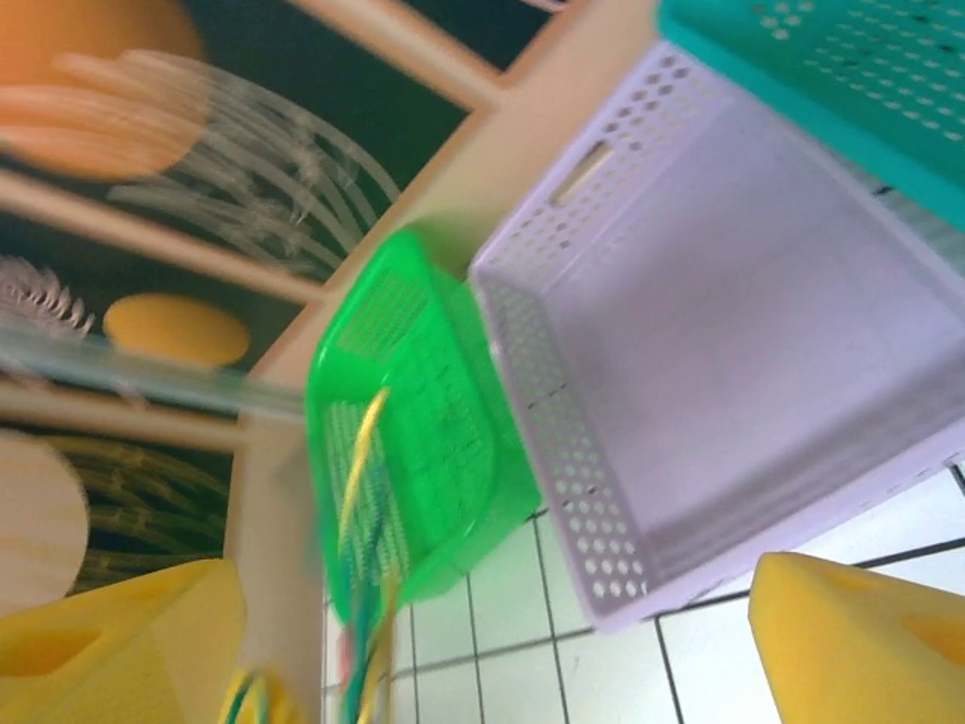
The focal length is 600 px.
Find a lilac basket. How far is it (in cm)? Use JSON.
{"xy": [726, 303], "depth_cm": 42.3}
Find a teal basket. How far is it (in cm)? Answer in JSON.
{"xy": [846, 59], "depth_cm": 39.6}
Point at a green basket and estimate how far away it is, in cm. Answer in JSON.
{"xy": [436, 408], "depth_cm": 67.7}
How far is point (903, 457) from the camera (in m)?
0.25
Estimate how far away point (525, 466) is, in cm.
46.9
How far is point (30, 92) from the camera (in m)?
0.49
